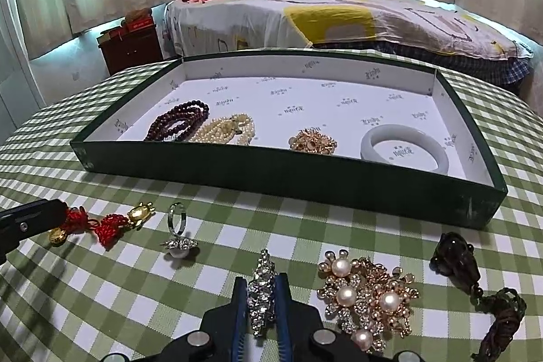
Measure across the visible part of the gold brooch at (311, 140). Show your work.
Physical size ≈ 3.7 cm
Edge pixels: (289, 138), (337, 143)
Size in the image = √((337 − 289)² + (143 − 138)²) = 48 px
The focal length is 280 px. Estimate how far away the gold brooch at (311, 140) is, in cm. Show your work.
Distance from the camera = focal length × physical size ÷ size in the image = 280 × 3.7 ÷ 48 = 21.6 cm
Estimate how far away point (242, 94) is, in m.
0.283
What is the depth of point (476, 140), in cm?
15.0
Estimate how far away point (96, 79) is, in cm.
195.7
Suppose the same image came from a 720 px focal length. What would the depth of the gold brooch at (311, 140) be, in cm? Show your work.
Distance from the camera = focal length × physical size ÷ size in the image = 720 × 3.7 ÷ 48 = 55.5 cm
